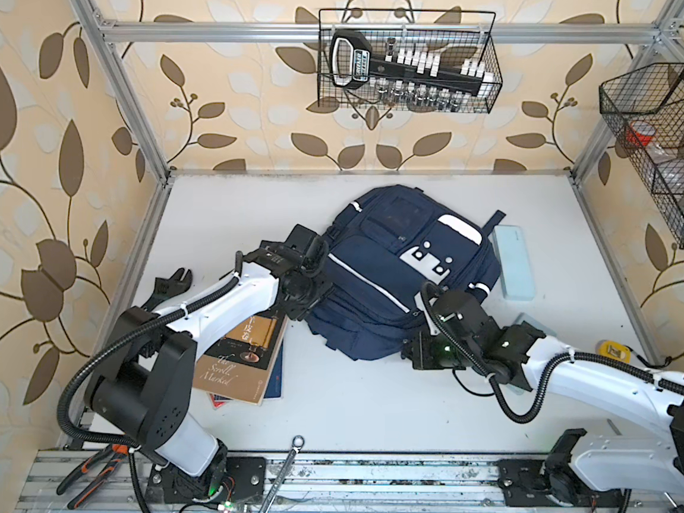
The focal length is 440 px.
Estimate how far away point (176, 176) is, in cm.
124.4
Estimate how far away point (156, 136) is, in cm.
118.5
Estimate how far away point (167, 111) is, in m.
1.119
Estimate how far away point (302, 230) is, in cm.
72.5
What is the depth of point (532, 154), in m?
1.220
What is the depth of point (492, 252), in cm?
101.2
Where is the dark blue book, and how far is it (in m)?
(275, 381), 0.851 m
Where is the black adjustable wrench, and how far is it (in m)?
(179, 283), 0.999 m
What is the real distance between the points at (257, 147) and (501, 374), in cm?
85.7
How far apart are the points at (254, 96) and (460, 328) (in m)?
0.741
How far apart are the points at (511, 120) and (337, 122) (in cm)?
45.2
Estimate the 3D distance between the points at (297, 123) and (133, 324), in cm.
76.6
